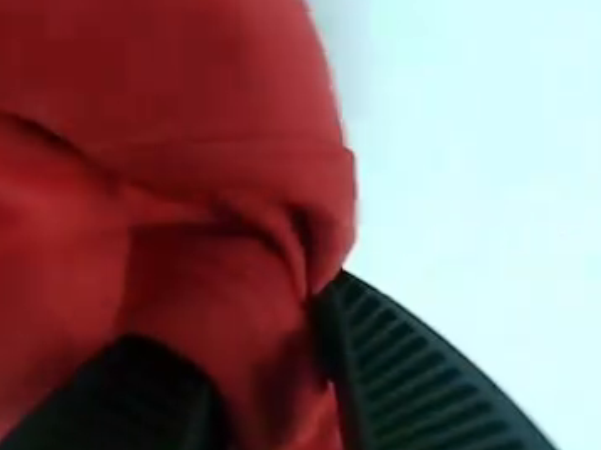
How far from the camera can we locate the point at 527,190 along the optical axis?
5.57 inches

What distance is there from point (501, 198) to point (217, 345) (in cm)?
6.2

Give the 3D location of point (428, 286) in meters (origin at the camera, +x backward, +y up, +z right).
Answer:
(-0.147, -0.012, 0.025)

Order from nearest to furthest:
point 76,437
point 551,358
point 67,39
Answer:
point 76,437
point 67,39
point 551,358

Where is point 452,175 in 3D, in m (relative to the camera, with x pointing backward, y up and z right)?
(-0.139, 0.009, 0.028)

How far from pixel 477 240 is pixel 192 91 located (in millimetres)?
62

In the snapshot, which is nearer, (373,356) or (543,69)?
(373,356)

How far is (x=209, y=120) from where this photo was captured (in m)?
0.117

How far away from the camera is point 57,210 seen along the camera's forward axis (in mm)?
123

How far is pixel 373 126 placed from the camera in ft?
0.444

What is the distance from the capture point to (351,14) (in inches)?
5.04

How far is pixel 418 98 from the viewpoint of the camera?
134mm

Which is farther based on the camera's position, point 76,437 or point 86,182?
point 86,182

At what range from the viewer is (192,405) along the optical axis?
0.325ft

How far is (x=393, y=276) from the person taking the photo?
146 mm

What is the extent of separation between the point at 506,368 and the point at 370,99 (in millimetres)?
61
